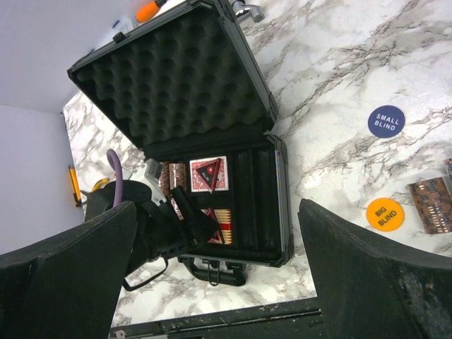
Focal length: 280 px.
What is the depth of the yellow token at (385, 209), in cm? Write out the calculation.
Physical span ≈ 4.8 cm
Opposite edges: (385, 198), (385, 231)
Span in the image = 231 − 198 = 33 px
Depth = focal length × physical span ÷ span in the image = 280 × 4.8 ÷ 33 = 40.7 cm
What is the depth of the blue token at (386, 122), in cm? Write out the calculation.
Physical span ≈ 4.7 cm
Opposite edges: (375, 110), (397, 133)
Span in the image = √((397 − 375)² + (133 − 110)²) = 32 px
Depth = focal length × physical span ÷ span in the image = 280 × 4.7 ÷ 32 = 41.1 cm
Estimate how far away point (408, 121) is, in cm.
38.9
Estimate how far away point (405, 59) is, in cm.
39.2
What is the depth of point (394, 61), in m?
0.40
